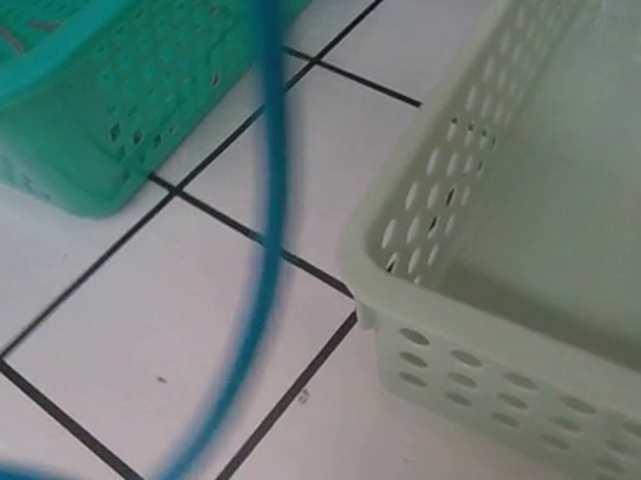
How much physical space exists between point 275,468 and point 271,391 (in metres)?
0.03

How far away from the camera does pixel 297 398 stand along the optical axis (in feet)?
0.77

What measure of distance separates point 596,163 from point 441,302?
0.522 ft

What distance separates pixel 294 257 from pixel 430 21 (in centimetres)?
15.6

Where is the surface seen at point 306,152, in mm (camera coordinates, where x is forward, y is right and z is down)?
(305, -6, -38)

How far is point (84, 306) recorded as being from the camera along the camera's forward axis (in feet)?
0.87

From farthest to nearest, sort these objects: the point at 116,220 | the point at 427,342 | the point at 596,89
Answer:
the point at 596,89
the point at 116,220
the point at 427,342

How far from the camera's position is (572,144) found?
292 millimetres

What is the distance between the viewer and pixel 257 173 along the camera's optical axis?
0.980ft

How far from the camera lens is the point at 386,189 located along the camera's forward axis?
0.594 feet

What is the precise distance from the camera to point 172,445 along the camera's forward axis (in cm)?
22.8

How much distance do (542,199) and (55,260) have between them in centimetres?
19.7

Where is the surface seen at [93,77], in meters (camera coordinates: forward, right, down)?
(0.222, -0.073, -0.052)

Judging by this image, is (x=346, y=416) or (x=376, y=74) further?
(x=376, y=74)

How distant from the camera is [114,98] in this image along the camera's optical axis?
24.0 centimetres

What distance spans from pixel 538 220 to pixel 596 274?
0.03m

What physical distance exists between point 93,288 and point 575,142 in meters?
0.21

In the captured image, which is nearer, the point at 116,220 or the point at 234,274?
the point at 234,274

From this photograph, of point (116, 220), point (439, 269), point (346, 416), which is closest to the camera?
point (346, 416)

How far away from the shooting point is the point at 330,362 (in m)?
0.24

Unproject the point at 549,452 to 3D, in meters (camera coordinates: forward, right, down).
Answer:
(0.206, 0.069, 0.064)

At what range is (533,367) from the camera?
148 mm

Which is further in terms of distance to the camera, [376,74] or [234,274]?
[376,74]
